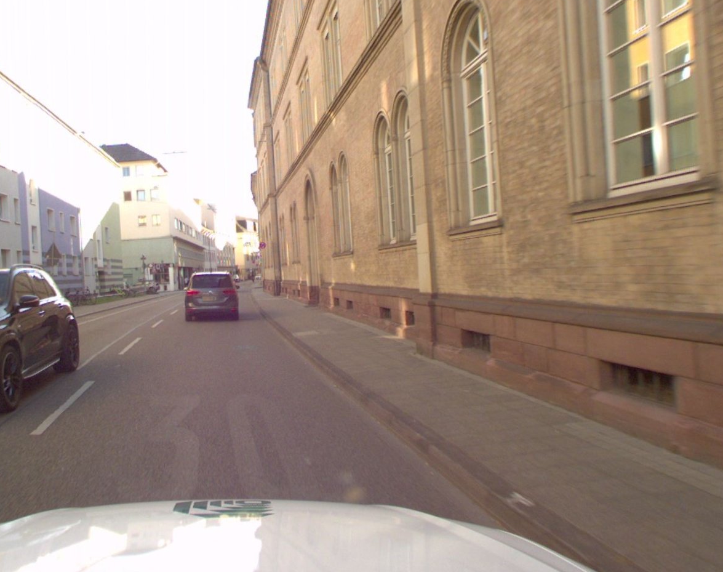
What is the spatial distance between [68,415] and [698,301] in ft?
18.5

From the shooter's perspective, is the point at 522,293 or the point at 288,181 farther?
the point at 288,181

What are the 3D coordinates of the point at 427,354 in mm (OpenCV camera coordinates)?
(868, 996, 9413)

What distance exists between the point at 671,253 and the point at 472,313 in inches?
130

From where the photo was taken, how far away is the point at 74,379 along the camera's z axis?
8.21 m

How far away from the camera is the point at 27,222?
29.4 meters

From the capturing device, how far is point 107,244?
47251mm

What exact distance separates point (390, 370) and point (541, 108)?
3.76 metres

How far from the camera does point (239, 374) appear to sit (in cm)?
890

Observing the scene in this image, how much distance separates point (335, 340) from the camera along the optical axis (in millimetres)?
11870

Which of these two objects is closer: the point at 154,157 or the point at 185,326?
the point at 185,326

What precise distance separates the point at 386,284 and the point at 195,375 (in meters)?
5.51

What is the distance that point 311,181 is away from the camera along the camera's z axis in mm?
21717

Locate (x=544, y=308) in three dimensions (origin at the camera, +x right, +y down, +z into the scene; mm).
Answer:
(1680, 209, 6455)

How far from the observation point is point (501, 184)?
7.19m

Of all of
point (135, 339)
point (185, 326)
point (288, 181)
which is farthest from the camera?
point (288, 181)

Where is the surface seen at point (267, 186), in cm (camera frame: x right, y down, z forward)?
(-618, -629, 3769)

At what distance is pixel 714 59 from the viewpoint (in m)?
4.38

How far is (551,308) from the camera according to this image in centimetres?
638

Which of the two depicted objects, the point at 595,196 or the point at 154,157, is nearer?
the point at 595,196

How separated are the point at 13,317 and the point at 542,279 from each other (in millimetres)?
5940

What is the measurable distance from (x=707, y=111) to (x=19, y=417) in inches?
259

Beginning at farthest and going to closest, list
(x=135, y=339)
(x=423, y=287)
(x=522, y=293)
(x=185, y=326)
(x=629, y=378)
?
(x=185, y=326), (x=135, y=339), (x=423, y=287), (x=522, y=293), (x=629, y=378)
